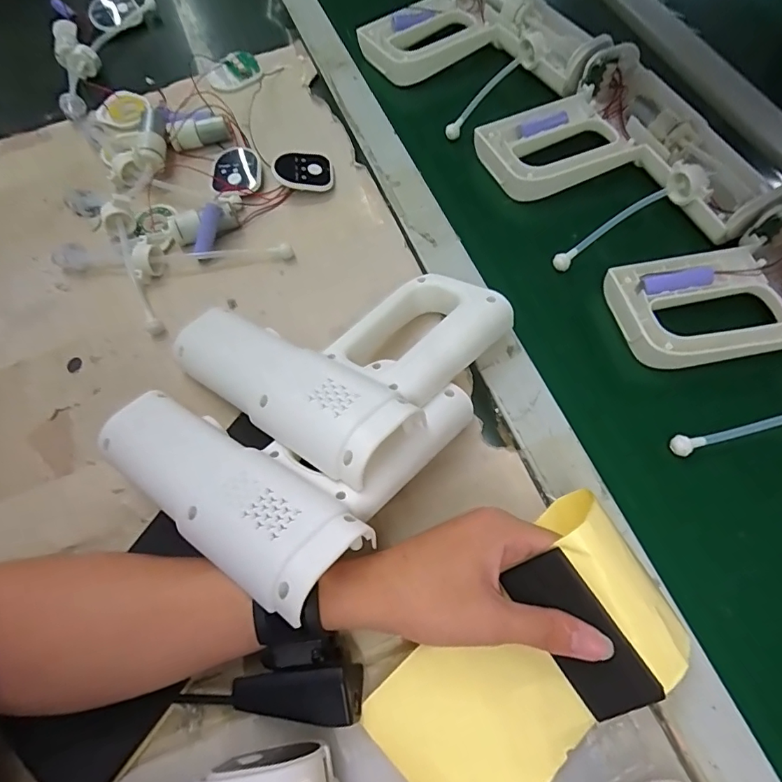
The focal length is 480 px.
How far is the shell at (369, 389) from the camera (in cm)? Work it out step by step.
Edges: (486, 288), (318, 471)
True span ≈ 19.2 cm
Span in the image = √((486 − 318)² + (471 − 288)²) = 248 px
Depth = focal length × true span / span in the image = 480 × 19.2 / 248 = 37.2 cm
